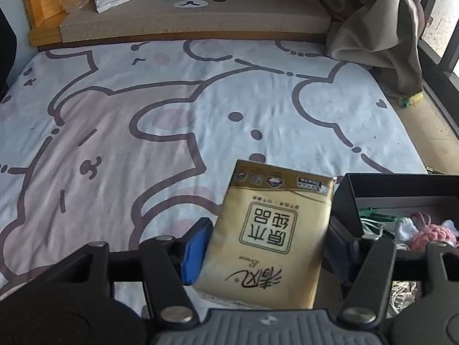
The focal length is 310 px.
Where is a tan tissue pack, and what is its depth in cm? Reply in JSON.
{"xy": [262, 258], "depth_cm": 12.4}
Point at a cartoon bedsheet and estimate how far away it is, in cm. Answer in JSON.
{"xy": [117, 144], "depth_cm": 37.6}
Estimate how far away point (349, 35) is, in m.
0.569
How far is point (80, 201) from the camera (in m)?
0.312
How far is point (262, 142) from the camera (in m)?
0.412
